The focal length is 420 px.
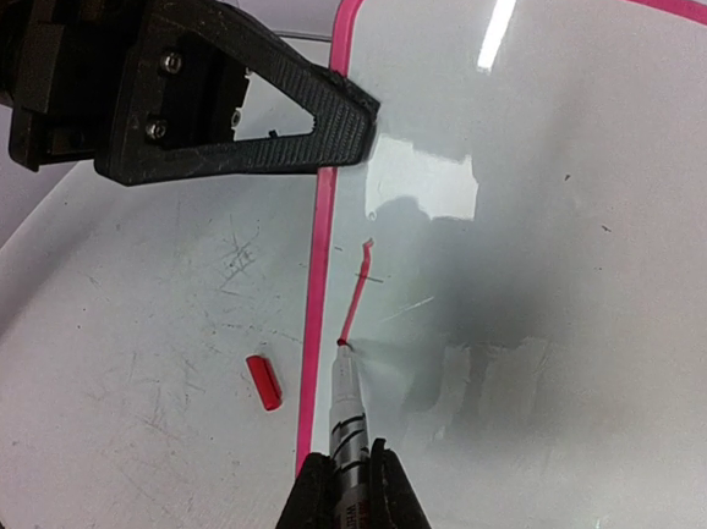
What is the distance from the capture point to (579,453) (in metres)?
0.121

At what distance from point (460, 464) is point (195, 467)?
0.208 m

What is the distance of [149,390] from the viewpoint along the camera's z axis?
29.7 centimetres

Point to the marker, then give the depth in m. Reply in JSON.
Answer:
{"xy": [349, 411], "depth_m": 0.107}

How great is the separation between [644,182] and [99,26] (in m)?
0.156

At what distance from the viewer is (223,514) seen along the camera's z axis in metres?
0.240

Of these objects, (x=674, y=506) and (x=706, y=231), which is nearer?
(x=706, y=231)

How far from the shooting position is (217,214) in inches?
15.47

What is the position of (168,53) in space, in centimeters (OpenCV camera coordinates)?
(-5.4, -6.2, 10.5)

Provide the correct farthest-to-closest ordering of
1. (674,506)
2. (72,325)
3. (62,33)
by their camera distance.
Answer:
(72,325)
(674,506)
(62,33)

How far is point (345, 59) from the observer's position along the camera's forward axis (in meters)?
0.107

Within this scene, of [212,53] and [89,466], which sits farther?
[89,466]

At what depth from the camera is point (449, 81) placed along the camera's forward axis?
0.330ft

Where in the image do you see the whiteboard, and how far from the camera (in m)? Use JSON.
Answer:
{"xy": [603, 208], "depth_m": 0.098}

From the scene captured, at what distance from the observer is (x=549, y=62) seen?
91 millimetres

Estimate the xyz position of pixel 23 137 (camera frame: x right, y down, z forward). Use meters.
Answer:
(-0.099, -0.038, 0.095)

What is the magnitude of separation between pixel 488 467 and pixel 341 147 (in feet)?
0.386

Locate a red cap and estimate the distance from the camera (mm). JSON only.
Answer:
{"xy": [263, 381], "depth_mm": 286}

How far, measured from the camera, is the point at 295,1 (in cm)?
59.3

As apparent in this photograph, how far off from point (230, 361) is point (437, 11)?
277mm
